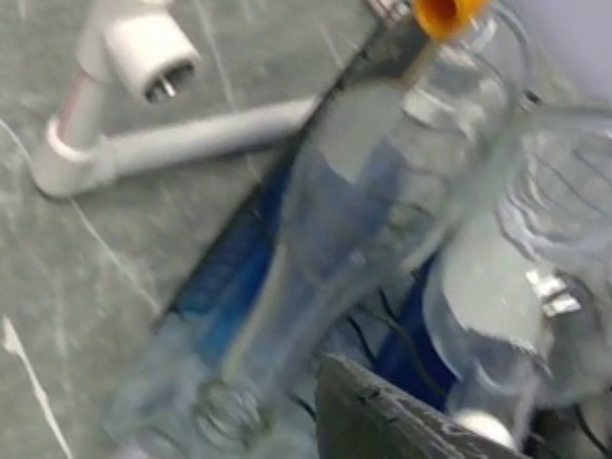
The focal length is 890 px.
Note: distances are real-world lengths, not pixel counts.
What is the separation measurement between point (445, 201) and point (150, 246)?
18.8 cm

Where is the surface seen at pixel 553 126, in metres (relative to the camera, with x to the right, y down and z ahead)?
(0.120, -0.051, 0.487)

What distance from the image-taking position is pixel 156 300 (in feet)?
1.730

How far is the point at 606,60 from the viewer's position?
36.06 inches

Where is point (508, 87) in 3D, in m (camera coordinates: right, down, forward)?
(0.100, -0.073, 0.497)

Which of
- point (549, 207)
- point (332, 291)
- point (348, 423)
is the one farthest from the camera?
point (549, 207)

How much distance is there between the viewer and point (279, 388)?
352mm

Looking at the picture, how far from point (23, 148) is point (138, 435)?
0.221 meters

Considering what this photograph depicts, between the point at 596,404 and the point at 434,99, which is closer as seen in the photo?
the point at 434,99

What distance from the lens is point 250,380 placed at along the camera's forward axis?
343 mm

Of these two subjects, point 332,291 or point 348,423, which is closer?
point 348,423

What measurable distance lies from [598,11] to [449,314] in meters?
0.577

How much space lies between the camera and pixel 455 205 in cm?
45.9

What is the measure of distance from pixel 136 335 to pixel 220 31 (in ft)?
0.928

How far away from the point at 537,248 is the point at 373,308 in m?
0.172

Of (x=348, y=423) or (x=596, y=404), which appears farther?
(x=596, y=404)

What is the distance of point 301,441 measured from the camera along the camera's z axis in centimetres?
52.5

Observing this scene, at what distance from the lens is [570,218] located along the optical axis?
444 mm

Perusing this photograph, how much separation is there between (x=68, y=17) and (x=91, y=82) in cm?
19.6

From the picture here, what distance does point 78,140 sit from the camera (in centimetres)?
48.4

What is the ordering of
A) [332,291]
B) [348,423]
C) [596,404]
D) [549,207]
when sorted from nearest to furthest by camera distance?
[348,423], [332,291], [549,207], [596,404]

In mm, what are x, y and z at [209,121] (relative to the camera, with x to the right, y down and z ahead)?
(-65, -71, 592)

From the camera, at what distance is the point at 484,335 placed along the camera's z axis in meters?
0.417
